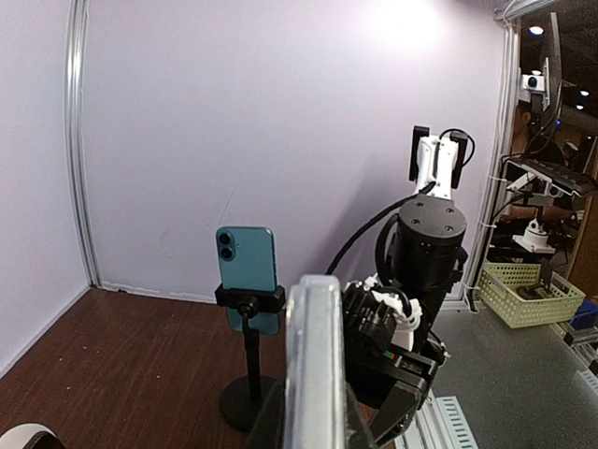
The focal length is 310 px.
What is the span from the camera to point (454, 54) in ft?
1.855

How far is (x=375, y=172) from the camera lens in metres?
0.664

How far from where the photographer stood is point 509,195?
2.111 ft

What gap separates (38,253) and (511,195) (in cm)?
111.0

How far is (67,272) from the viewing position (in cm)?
63.5

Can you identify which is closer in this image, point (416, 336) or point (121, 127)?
point (416, 336)

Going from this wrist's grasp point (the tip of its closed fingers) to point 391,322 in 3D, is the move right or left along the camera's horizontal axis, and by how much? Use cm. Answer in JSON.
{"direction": "right", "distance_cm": 4.6}

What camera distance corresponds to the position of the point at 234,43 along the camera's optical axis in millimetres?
570

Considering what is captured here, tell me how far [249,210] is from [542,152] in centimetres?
68.6

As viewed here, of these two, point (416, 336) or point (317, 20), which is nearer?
point (416, 336)

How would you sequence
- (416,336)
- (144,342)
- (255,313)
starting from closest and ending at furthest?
(416,336) → (255,313) → (144,342)

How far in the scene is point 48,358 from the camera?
438mm

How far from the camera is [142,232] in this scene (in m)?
0.715

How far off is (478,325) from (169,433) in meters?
0.671

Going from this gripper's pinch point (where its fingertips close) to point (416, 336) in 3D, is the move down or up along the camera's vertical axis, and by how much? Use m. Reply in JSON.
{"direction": "down", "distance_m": 0.030}

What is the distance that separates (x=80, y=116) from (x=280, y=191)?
553mm

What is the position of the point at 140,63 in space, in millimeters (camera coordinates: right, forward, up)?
(-380, 577, 390)

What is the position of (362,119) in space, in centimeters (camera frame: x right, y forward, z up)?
(11.6, 62.6, 24.1)

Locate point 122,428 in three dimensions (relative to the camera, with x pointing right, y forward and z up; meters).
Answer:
(-0.274, 0.351, -0.289)

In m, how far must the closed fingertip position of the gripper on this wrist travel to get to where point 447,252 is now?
0.173

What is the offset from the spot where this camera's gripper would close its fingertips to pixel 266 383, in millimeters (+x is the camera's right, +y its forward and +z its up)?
(-66, 373, -188)

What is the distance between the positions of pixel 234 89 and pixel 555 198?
85.3cm

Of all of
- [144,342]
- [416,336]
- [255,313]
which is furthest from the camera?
[144,342]

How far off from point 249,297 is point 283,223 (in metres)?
0.355

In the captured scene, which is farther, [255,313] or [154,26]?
[154,26]

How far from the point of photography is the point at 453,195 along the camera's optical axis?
0.670 metres

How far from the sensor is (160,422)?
1.245ft
